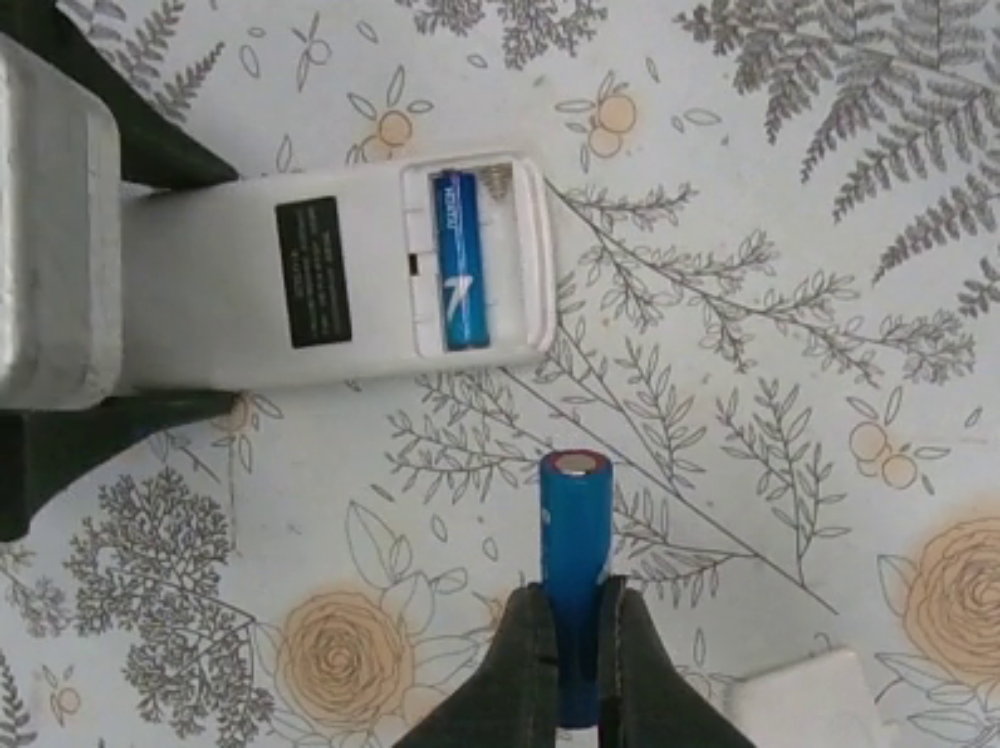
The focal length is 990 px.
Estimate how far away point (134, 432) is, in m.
0.225
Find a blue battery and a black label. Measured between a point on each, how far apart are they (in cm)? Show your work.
Blue battery: pixel (456, 187), depth ≈ 25.0 cm
Black label: pixel (310, 229), depth ≈ 25.1 cm
Difference in the image plane ≈ 3.9 cm
Depth difference = 25.1 - 25.0 = 0.1 cm
Total distance = √(difference in the image plane² + depth difference²) = √(3.9² + 0.1²) = 3.9 cm
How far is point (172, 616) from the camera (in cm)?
28.5
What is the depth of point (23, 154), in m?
0.106
